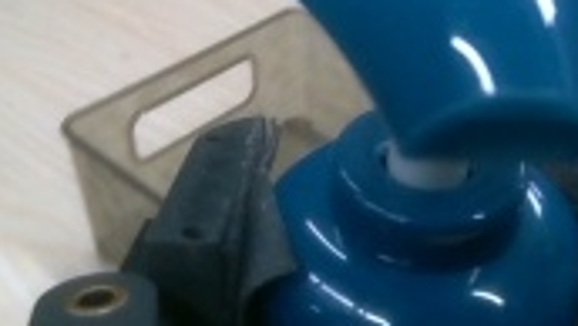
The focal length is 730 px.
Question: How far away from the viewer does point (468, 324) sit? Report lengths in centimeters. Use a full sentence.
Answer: The depth of point (468, 324) is 7.2 cm.

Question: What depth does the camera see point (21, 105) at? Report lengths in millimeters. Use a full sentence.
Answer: The distance from the camera to point (21, 105) is 473 mm.

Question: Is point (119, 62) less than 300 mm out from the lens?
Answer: No

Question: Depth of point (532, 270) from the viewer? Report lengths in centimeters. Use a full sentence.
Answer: Along the camera's viewing axis, point (532, 270) is 7.5 cm out.

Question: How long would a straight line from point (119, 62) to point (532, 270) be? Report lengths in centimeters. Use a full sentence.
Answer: From point (119, 62) to point (532, 270) it is 46.7 cm.

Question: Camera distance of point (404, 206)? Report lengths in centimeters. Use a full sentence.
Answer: Seen from the camera, point (404, 206) lies at a depth of 7.2 cm.

